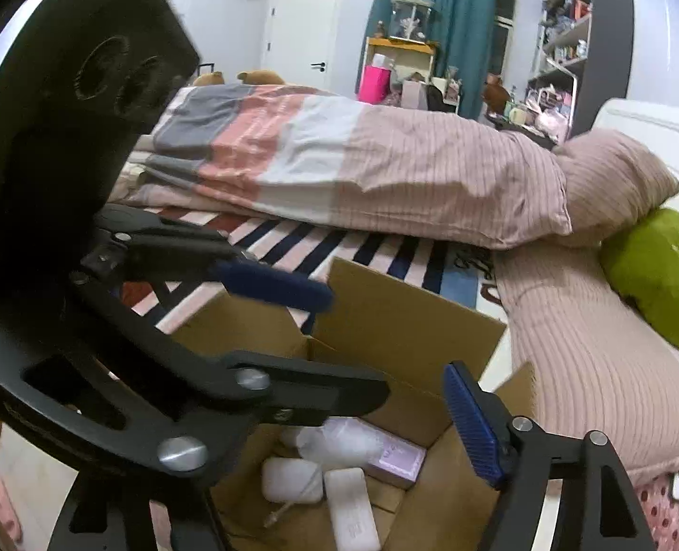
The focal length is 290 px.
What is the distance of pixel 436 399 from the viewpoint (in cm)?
19.2

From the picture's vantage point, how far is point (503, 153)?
1.401 feet

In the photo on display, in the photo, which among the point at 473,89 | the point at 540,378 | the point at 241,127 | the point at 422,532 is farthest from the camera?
the point at 473,89

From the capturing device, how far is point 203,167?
0.570 metres

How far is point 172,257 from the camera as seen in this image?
0.107 metres

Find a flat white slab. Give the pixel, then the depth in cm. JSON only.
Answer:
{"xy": [355, 513], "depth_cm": 17.6}

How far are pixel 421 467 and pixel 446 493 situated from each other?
0.082 meters

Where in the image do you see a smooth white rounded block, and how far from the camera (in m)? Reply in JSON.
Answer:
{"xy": [292, 480], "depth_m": 0.195}

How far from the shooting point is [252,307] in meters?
0.184

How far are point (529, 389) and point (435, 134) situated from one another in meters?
0.518

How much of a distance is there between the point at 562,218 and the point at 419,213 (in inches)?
9.56

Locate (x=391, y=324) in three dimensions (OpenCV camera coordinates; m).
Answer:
(0.036, 0.034, 0.198)

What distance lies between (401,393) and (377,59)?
109.38 inches

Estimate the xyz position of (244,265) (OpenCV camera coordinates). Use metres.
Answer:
(-0.043, -0.005, 0.129)

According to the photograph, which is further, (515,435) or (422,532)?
(422,532)

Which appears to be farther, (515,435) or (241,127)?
(241,127)

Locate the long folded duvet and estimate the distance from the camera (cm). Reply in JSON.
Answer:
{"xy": [353, 163], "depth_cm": 51.3}

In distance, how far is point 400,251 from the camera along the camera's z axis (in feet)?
1.816

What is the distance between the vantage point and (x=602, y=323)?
0.293 m

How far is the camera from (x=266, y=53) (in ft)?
8.578

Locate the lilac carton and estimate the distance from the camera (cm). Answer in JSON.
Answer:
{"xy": [395, 461], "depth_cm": 21.3}
